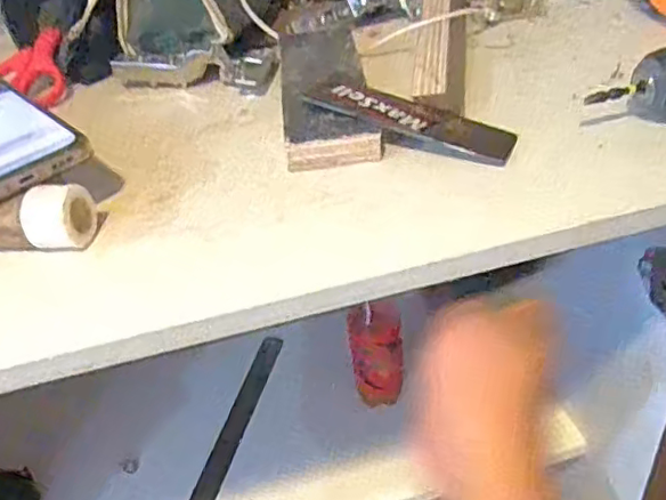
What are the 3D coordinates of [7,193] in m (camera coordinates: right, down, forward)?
(-0.169, -0.029, 0.348)

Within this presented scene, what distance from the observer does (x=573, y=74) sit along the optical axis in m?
0.478

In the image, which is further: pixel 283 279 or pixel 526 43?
pixel 526 43

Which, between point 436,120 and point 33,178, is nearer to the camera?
point 33,178

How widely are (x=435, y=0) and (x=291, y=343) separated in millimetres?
466

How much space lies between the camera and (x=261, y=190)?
39.5 cm

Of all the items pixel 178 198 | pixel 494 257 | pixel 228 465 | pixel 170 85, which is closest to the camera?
pixel 494 257

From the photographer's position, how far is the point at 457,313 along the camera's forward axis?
1.147 ft

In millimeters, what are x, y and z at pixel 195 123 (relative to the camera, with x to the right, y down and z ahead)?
(-97, -89, 474)

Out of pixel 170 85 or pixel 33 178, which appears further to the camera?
pixel 170 85

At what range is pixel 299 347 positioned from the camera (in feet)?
2.794

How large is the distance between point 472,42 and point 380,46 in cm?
7.4

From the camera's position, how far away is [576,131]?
16.23 inches

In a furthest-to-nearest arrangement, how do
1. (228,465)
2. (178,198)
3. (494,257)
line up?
(228,465) > (178,198) > (494,257)

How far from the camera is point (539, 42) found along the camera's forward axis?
20.77 inches

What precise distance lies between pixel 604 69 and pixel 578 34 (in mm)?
67

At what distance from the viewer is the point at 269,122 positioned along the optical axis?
1.503 ft

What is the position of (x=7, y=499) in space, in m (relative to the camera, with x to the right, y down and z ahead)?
(-0.336, 0.258, 0.693)

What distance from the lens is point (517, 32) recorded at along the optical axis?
1.795ft

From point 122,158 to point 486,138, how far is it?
0.765 ft

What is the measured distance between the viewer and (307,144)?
1.316 feet

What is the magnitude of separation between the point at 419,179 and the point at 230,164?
0.395 ft

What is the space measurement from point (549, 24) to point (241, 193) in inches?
12.72
